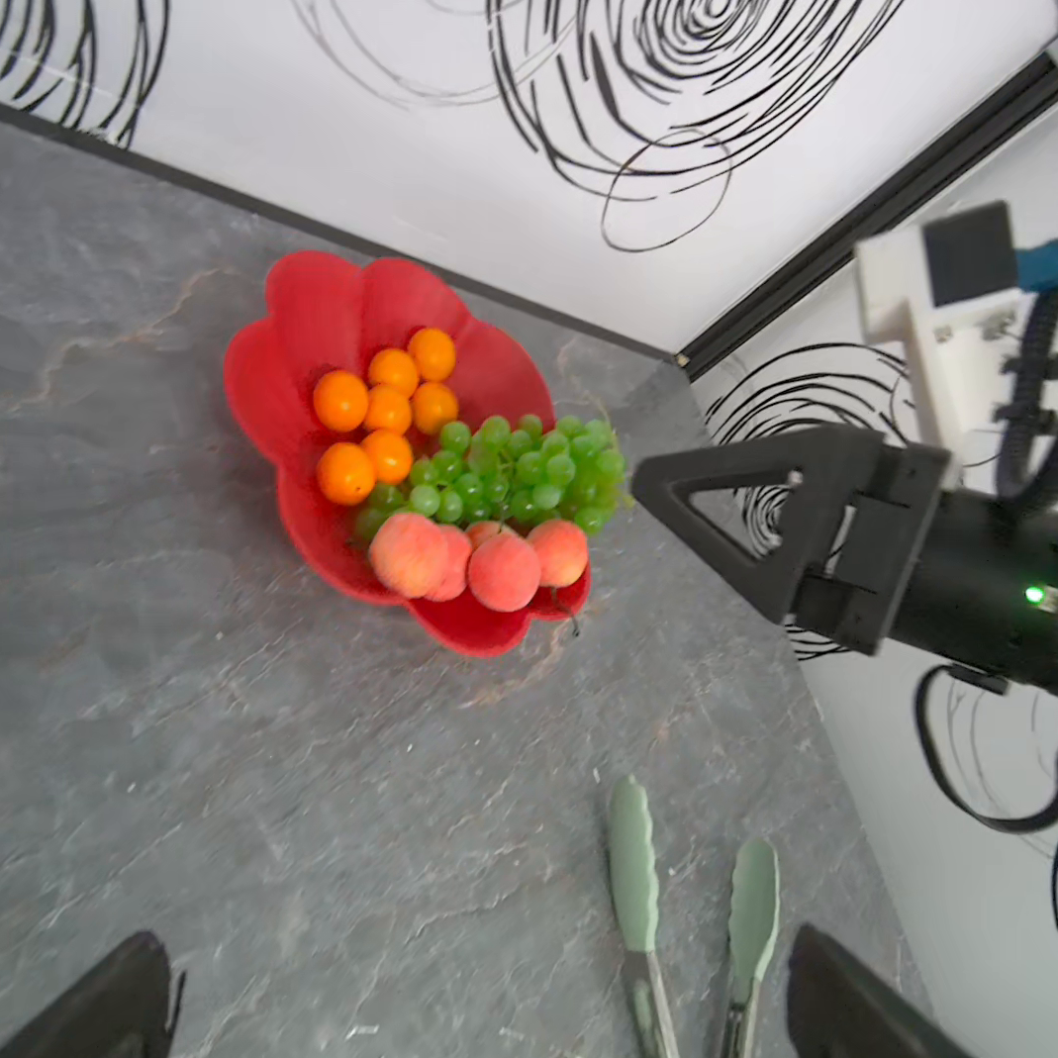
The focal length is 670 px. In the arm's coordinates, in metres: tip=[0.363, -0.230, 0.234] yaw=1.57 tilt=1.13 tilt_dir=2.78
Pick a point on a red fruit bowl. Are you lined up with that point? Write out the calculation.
Red fruit bowl: pixel (345, 310)
Spot straight below the gripper: (116, 997)
Gap right in the image ~ 0.036 m
Gap up in the image ~ 0.345 m
Image right, in the arm's axes = (cos(yaw), sin(yaw)) = (cos(1.57), sin(1.57)) = (0.001, 1.000)
Image up, in the arm's axes = (-sin(yaw), cos(yaw)) = (-1.000, 0.001)
Move = gap right * image right + gap up * image up = 0.036 * (0.001, 1.000) + 0.345 * (-1.000, 0.001) = (-0.345, 0.036) m
Target = tip + move = (0.363, -0.230) + (-0.345, 0.036) = (0.018, -0.194) m
Length of the move = sqrt((-0.345)**2 + 0.036**2) = 0.347 m
Lined up (within 0.02 m)? 0.347 >= 0.02, so no
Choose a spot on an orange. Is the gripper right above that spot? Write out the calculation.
Orange: pixel (345, 475)
Spot straight below the gripper: (116, 997)
Gap right in the image ~ 0.053 m
Gap up in the image ~ 0.236 m
Image right, in the arm's axes = (cos(yaw), sin(yaw)) = (cos(1.57), sin(1.57)) = (0.001, 1.000)
Image up, in the arm's axes = (-sin(yaw), cos(yaw)) = (-1.000, 0.001)
Move = gap right * image right + gap up * image up = 0.053 * (0.001, 1.000) + 0.236 * (-1.000, 0.001) = (-0.236, 0.053) m
Target = tip + move = (0.363, -0.230) + (-0.236, 0.053) = (0.127, -0.177) m
Length of the move = sqrt((-0.236)**2 + 0.053**2) = 0.242 m
Lined up (within 0.02 m)? 0.242 >= 0.02, so no
